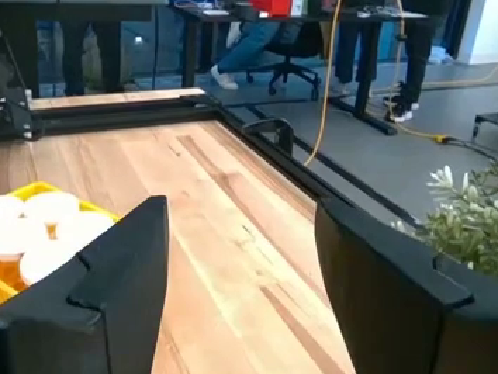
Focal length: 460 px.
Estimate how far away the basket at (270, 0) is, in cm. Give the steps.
Real span ≈ 24.6 cm
Edge pixels: (249, 1), (290, 3)
Apparent span = √((290 − 249)² + (3 − 1)²) = 41 px
Depth = focal length × real span / apparent span = 460 × 24.6 / 41 = 276.0 cm
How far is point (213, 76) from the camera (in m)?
3.54
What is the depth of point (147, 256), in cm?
8.1
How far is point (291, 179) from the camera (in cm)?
59.8
